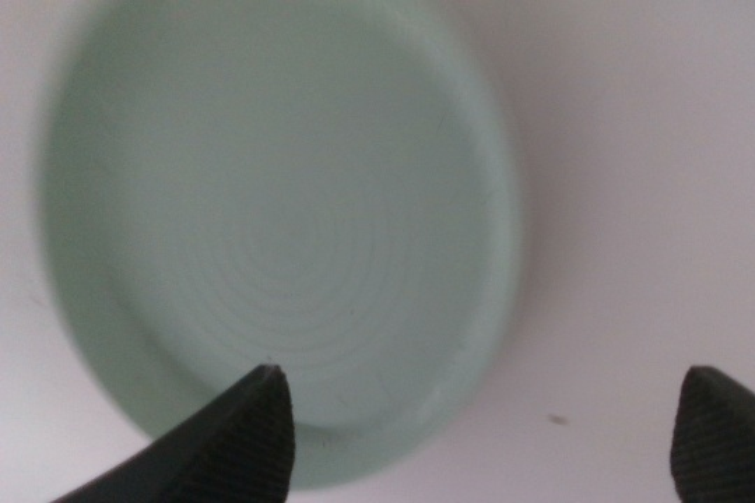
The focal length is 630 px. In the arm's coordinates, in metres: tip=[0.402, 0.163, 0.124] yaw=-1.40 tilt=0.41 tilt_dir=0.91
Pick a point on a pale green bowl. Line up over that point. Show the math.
Pale green bowl: pixel (281, 189)
Spot straight below the gripper: (551, 330)
Gap right in the image ≈ -0.104 m
Gap up in the image ≈ 0.051 m
Image right, in the arm's axes = (cos(yaw), sin(yaw)) = (cos(-1.40), sin(-1.40)) = (0.170, -0.985)
Image up, in the arm's axes = (-sin(yaw), cos(yaw)) = (0.985, 0.170)
Move = gap right × image right + gap up × image up = -0.104 × (0.170, -0.985) + 0.051 × (0.985, 0.170) = (0.033, 0.111) m
New position = tip + move = (0.402, 0.163) + (0.033, 0.111) = (0.435, 0.274) m
Length of the move = √(0.033² + 0.111²) = 0.116 m
Already lined up (within 0.02 m)? 0.116 ≥ 0.02, so no
